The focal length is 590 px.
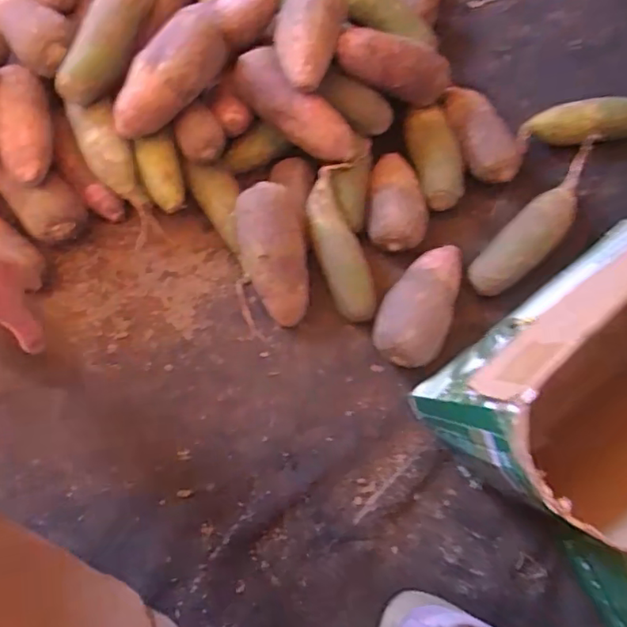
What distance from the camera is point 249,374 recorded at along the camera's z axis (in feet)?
2.274

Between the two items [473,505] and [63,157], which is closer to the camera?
[473,505]

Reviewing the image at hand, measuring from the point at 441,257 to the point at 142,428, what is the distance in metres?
0.395

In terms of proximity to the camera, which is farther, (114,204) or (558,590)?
(114,204)

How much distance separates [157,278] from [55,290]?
0.395 feet

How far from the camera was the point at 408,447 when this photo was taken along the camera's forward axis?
663 millimetres

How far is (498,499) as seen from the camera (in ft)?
2.145

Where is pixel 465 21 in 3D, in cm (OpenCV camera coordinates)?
(22.9, -43.9, 89.5)

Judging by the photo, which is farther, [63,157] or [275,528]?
[63,157]

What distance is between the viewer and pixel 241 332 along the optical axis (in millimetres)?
709

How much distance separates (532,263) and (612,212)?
18.8 cm

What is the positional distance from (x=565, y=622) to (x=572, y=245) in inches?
17.64

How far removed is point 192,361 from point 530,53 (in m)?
0.663

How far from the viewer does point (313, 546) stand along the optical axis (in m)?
0.629

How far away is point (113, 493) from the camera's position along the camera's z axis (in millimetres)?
639

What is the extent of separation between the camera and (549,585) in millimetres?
618

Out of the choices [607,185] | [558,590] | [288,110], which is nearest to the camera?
[558,590]

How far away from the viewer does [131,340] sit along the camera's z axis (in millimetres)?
703

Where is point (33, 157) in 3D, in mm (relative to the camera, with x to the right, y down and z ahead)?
(-313, -175, 665)

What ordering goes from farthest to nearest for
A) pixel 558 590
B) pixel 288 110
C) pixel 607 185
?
pixel 607 185
pixel 288 110
pixel 558 590

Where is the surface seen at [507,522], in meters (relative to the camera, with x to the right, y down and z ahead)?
(0.211, 0.228, 0.646)

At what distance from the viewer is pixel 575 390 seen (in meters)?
0.657

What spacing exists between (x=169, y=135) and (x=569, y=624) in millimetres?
685
